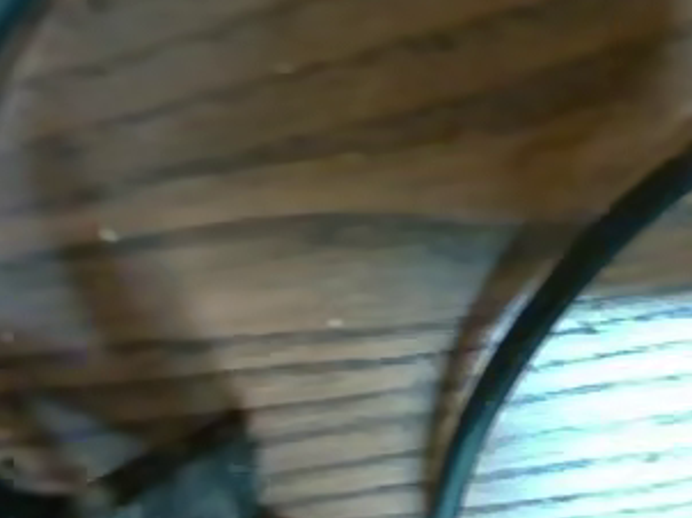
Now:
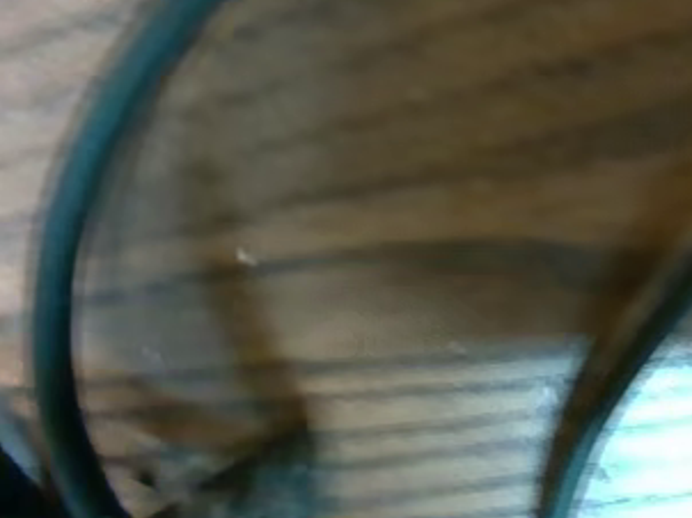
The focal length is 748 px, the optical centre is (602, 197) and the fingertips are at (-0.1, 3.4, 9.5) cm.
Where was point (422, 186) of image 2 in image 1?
[292, 160]
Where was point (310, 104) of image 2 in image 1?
[170, 76]
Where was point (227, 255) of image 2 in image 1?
[88, 232]
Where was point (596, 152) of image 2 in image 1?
[467, 126]
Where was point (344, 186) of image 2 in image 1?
[211, 160]
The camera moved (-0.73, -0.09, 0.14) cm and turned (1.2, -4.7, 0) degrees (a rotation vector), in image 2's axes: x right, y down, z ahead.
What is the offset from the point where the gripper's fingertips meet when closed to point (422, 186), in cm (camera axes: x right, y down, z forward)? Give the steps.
Match in image 1: (292, 160)
Lens distortion: small
Corrected for the turn = (292, 160) rotated by (-1.2, 4.7, 0) degrees = (362, 177)
Disparity in x = 362 - 422 = -60 px
Pixels from centre = 362 - 602 = -240 px
Depth = (focal length · move right - pixels from centre · move ahead) / disparity = (748 · (-0.73) - (-240) · 0.14) / (-60) = (-546.04 - (-33.6)) / (-60) = -512.44 / (-60) = 8.5 cm
Right of the camera = (x - centre x) · depth / focal length = (422 - 602) · 8.5 / 748 = -2.0 cm
Down from the camera = (y - centre y) · depth / focal length = (186 - 197) · 8.5 / 748 = -0.1 cm
From the fingertips = (right, down, depth) - fingertips = (-2.0, -0.1, 8.5) - (-0.1, 3.4, 9.5) = (-1.9, -3.5, -1.0) cm
Is that point where the fingertips would close? no
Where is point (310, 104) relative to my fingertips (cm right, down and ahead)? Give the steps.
Match in image 1: (170, 76)
Lens distortion: small
Corrected for the turn = (170, 76) rotated by (-1.2, 4.7, 0) degrees = (249, 97)
Disparity in x = 249 - 310 = -61 px
Pixels from centre = 249 - 602 = -353 px
Depth = (focal length · move right - pixels from centre · move ahead) / disparity = (748 · (-0.73) - (-353) · 0.14) / (-61) = (-546.04 - (-49.42)) / (-61) = -496.62 / (-61) = 8.1 cm
Right of the camera = (x - centre x) · depth / focal length = (310 - 602) · 8.1 / 748 = -3.2 cm
Down from the camera = (y - centre y) · depth / focal length = (104 - 197) · 8.1 / 748 = -1.0 cm
From the fingertips = (right, down, depth) - fingertips = (-3.2, -1.0, 8.1) - (-0.1, 3.4, 9.5) = (-3.1, -4.4, -1.4) cm
Is that point where the fingertips would close? no
